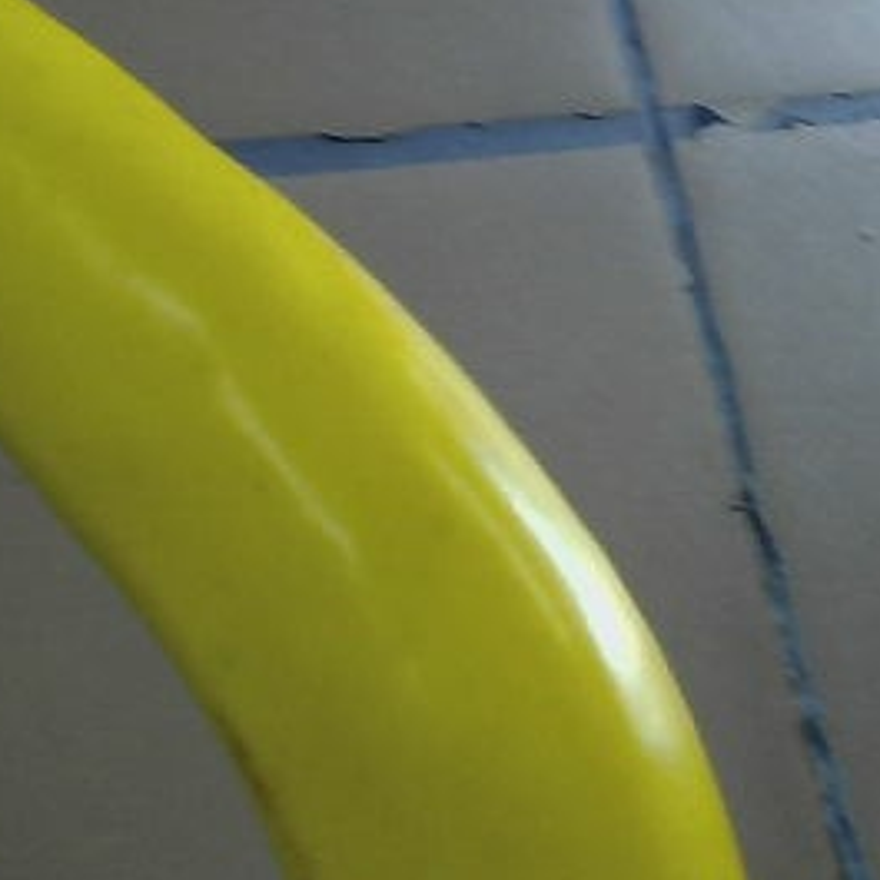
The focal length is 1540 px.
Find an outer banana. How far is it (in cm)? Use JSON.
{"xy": [423, 665], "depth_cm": 12.2}
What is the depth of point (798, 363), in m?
0.462
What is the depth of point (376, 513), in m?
0.125
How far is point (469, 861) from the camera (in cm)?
12.1
